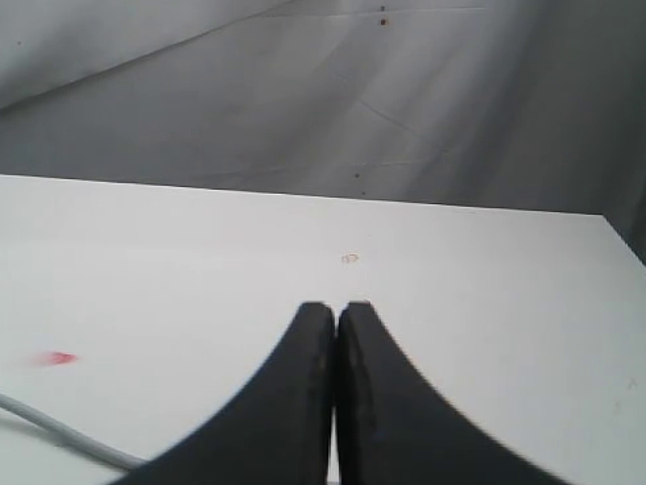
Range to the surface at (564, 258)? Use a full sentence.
The estimated depth of the surface at (564, 258) from the camera is 63.3 cm.
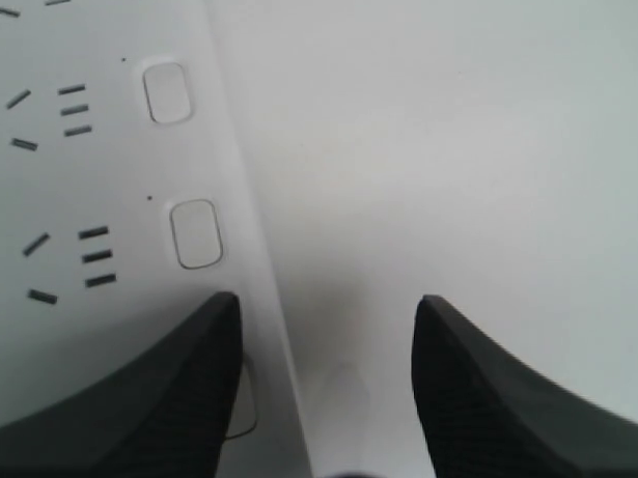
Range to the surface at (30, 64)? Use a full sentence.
The estimated depth of the surface at (30, 64) from the camera is 13.5 cm.
